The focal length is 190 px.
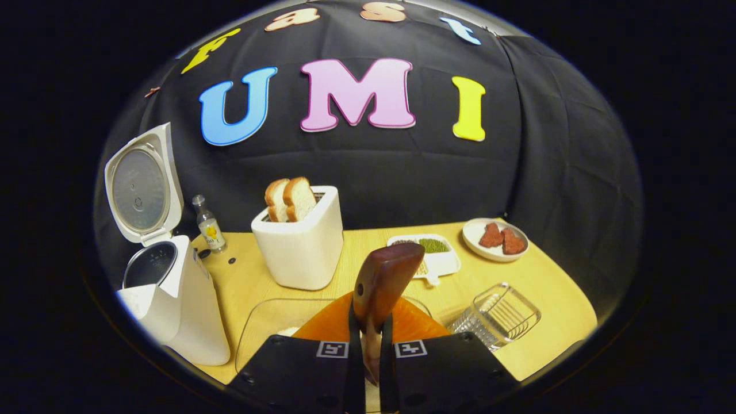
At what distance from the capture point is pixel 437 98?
491 millimetres

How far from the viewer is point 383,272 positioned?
7.2 centimetres

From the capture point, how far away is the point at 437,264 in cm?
36.7

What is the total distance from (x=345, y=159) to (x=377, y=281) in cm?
52.8

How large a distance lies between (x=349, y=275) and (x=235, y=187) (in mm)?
521

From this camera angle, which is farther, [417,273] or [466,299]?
[417,273]

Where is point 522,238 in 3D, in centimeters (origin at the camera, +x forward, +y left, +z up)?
(38.7, -44.4, -8.9)

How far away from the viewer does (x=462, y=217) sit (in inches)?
28.13

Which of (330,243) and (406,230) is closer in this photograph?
(330,243)

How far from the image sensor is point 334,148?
0.53m

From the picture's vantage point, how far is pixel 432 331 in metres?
0.07

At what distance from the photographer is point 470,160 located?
608 mm

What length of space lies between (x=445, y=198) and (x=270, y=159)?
645 millimetres

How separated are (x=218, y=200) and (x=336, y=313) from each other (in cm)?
70.7

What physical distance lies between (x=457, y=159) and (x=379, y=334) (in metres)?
0.68

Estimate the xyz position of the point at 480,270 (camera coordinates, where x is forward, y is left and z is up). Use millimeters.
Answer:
(339, -253, -152)

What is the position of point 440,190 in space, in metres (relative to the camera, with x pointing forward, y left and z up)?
(0.642, -0.267, 0.089)

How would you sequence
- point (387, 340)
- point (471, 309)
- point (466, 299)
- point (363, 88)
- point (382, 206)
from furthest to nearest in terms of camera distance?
point (382, 206) → point (363, 88) → point (466, 299) → point (471, 309) → point (387, 340)

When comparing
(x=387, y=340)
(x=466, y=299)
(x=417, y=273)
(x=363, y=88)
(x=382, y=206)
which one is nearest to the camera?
(x=387, y=340)

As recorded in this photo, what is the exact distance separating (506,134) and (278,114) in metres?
0.91

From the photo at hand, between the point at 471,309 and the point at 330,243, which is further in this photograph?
the point at 330,243

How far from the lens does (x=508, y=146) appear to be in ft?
1.98

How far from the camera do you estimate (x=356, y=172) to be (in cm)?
57.2
